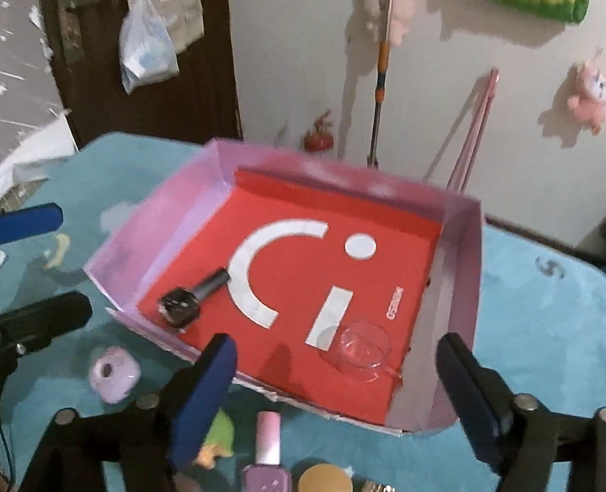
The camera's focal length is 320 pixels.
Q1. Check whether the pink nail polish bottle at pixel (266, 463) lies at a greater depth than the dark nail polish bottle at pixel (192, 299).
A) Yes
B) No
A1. B

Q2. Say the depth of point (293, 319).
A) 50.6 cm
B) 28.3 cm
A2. B

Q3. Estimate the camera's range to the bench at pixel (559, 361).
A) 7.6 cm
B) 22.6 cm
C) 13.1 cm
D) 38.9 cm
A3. B

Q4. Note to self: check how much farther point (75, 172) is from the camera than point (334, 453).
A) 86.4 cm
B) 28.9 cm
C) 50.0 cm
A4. B

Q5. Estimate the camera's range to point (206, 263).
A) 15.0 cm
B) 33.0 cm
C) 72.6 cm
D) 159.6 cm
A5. B

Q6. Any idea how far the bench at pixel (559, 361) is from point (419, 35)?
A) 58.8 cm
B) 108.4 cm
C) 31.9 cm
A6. B

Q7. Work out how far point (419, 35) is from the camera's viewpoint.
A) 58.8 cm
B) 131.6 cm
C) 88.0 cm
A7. C

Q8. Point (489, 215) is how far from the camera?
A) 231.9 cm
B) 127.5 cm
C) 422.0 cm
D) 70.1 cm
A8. B

